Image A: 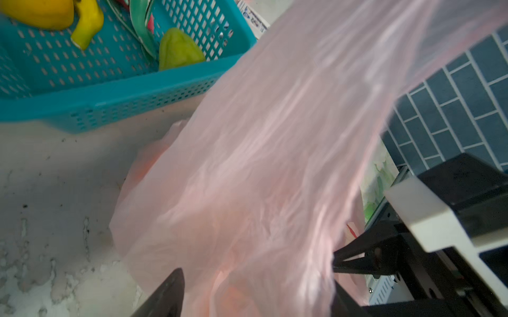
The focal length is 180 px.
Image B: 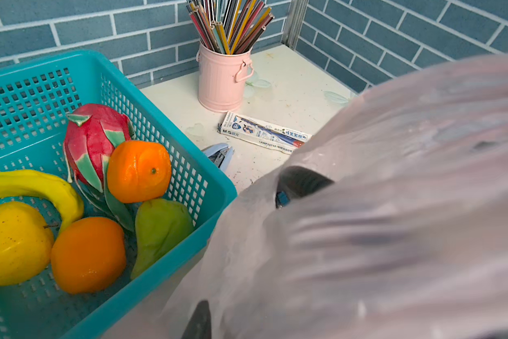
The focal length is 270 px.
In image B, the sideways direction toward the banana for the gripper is left.
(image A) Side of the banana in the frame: left.
